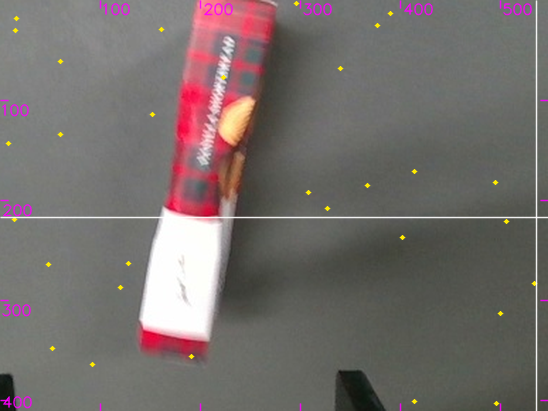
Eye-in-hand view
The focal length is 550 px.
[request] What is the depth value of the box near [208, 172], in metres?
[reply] About 0.291 meters.
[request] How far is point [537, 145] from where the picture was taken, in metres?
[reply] About 0.405 meters.
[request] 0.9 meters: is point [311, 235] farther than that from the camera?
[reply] No.
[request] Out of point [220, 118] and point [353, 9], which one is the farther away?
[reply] Point [353, 9].
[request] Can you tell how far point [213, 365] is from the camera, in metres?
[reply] About 0.433 meters.
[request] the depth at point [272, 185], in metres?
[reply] About 0.403 meters.
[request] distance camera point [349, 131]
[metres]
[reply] About 0.396 meters.
